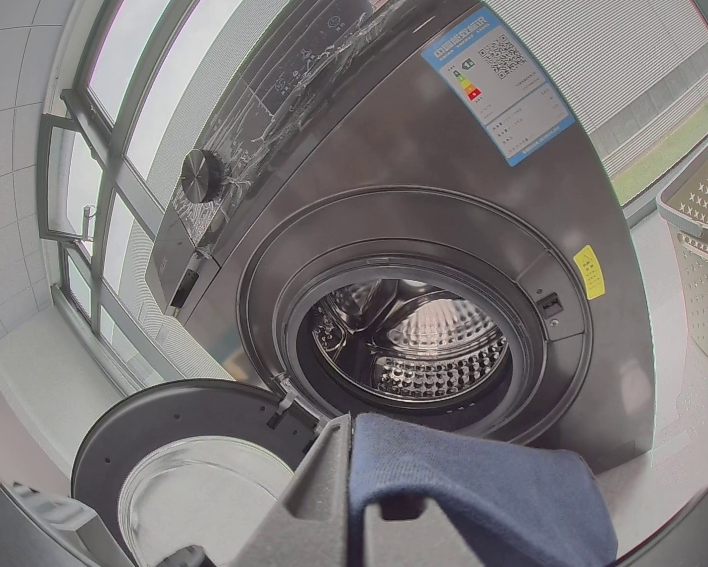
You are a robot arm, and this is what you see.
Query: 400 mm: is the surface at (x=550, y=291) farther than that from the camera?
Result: no
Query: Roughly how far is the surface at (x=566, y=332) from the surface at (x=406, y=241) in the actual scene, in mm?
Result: 195 mm
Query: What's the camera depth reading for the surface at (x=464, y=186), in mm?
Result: 192 mm
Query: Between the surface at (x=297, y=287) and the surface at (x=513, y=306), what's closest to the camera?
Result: the surface at (x=513, y=306)
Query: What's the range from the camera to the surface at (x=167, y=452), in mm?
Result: 276 mm
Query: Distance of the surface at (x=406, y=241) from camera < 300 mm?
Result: yes
